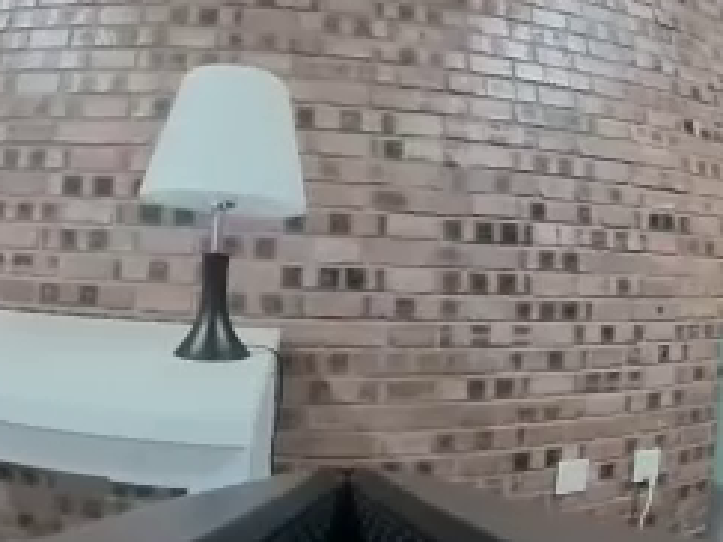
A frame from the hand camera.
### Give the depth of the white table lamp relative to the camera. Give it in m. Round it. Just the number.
0.49

